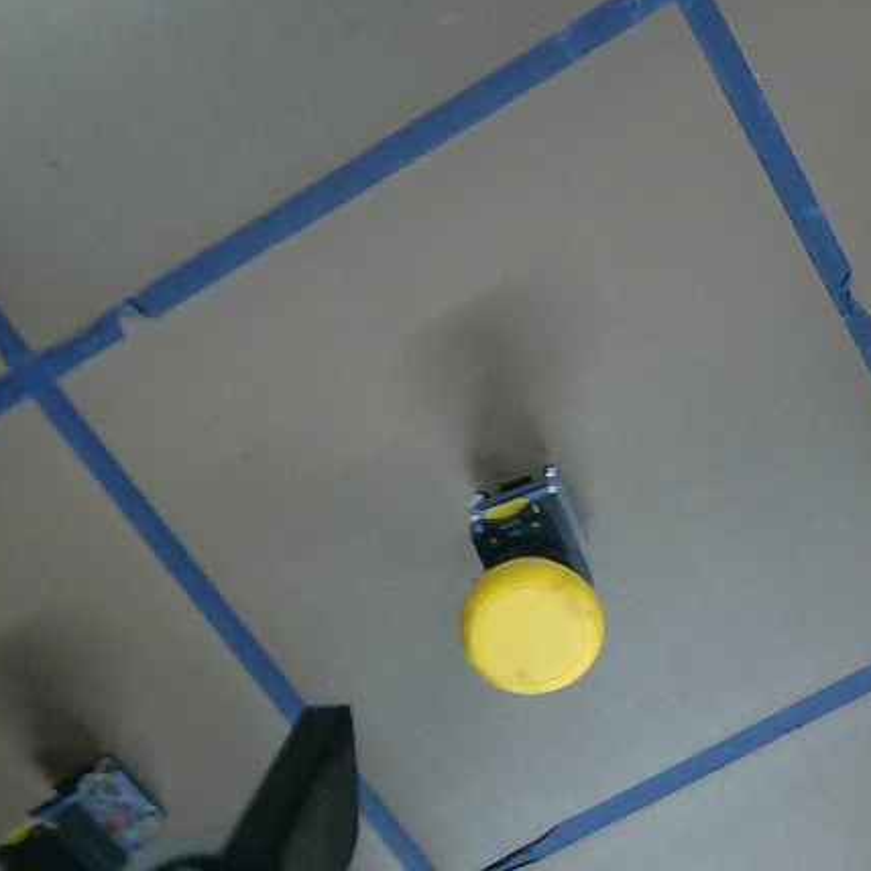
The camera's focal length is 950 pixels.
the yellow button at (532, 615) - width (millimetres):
38
